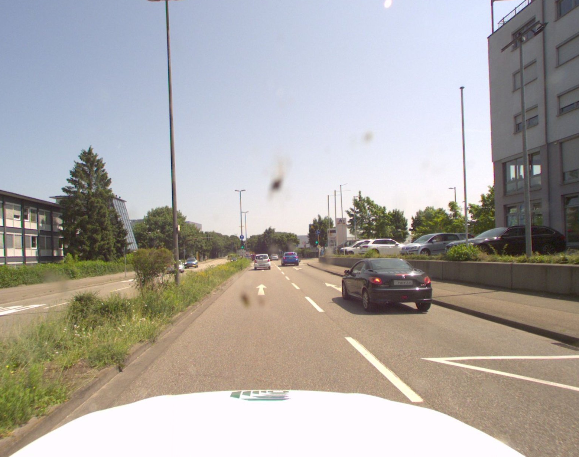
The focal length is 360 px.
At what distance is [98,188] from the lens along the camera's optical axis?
4829cm

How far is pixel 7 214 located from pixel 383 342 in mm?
48543

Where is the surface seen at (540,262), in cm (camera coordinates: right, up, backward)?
(750, -105, -1172)

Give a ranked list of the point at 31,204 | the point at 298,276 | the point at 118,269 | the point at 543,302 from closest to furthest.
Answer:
the point at 543,302, the point at 298,276, the point at 118,269, the point at 31,204

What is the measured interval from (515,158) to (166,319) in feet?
93.3

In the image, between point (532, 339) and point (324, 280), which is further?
point (324, 280)

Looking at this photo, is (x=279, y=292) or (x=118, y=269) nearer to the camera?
(x=279, y=292)

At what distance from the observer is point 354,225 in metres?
54.2

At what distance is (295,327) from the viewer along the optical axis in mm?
7497

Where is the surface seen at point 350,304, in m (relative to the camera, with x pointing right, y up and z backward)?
(1.74, -2.24, -10.77)

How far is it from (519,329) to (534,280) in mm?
4757

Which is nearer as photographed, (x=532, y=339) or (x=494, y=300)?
(x=532, y=339)

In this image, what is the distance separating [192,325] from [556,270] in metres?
9.86

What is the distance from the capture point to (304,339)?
6.34 metres

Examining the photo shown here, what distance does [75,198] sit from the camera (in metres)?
47.3

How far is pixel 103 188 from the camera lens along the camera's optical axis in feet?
161

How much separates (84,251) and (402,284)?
48053mm

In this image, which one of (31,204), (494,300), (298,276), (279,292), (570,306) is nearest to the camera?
(570,306)

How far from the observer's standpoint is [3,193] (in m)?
38.1

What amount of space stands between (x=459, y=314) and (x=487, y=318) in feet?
2.12

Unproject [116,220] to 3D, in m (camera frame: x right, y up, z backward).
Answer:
(-27.63, 1.27, -54.77)

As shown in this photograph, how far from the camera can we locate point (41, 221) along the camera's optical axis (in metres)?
46.2

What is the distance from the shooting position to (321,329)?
7.15 meters
